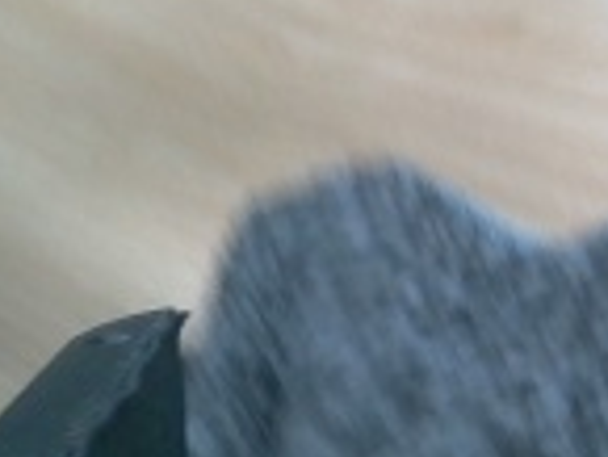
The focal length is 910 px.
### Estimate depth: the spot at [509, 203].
About 21.9 cm.

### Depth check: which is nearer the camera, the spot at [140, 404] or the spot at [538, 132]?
The spot at [140, 404].

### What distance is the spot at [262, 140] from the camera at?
About 25.8 cm.

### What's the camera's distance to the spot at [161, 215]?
About 24.4 cm.

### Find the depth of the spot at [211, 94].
About 27.8 cm.

